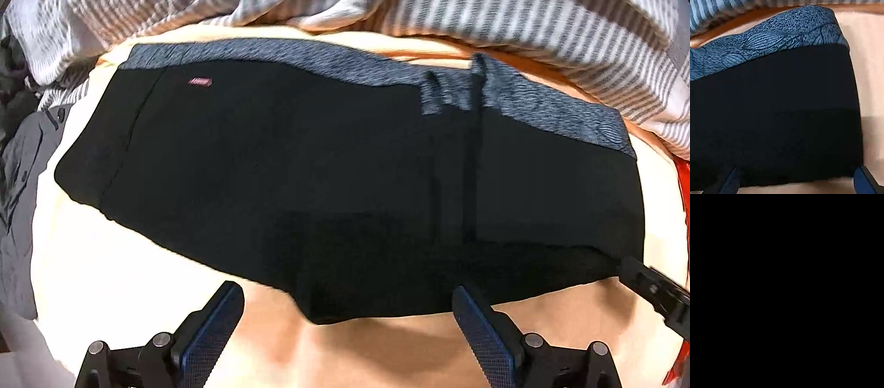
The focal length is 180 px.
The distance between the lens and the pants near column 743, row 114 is 0.137 m.
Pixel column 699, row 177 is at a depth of 0.139 m.
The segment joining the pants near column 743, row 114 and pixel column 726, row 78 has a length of 0.040 m.
